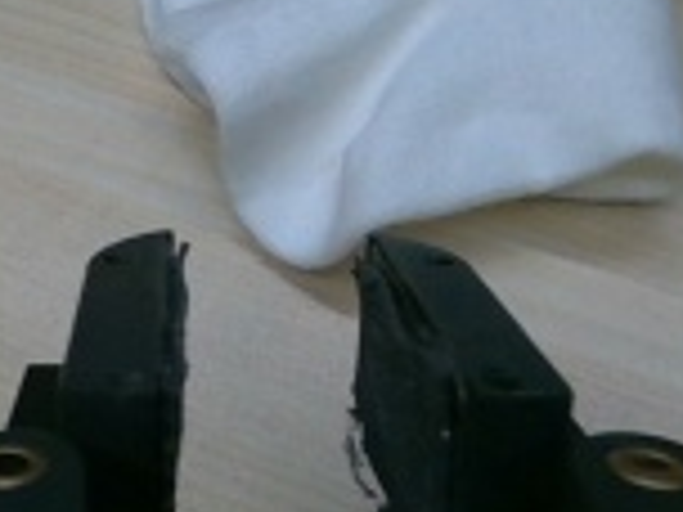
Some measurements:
[INFO] the surface at column 532, row 11–the surface at column 114, row 33 distance: 7.9 cm
[INFO] the surface at column 375, row 222 depth from viewpoint: 15.6 cm
[INFO] the surface at column 483, row 384 range from camera: 7.4 cm
[INFO] the surface at column 15, row 478 vs the surface at column 38, row 177 farther: the surface at column 38, row 177
[INFO] the surface at column 532, row 11 z-depth: 17.1 cm
[INFO] the surface at column 6, row 267 observed depth: 16.1 cm
[INFO] direct distance the surface at column 483, row 384–the surface at column 375, row 222: 8.4 cm
